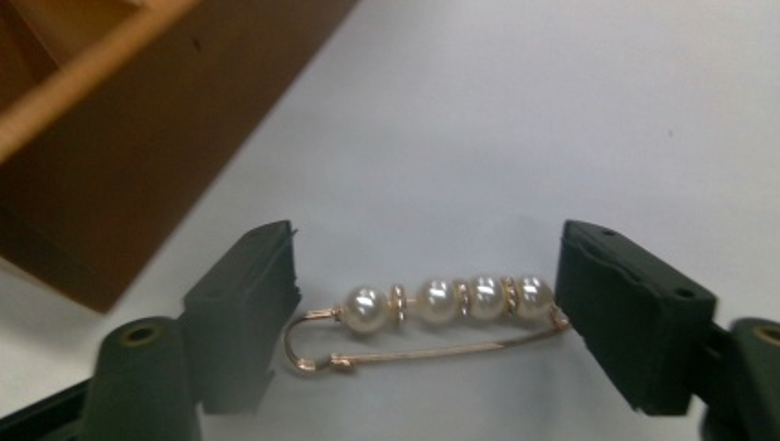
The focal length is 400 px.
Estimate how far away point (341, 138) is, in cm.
14.0
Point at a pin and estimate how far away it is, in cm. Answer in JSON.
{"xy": [486, 298], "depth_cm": 10.4}
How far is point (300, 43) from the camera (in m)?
0.148
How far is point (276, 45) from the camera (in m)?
0.133
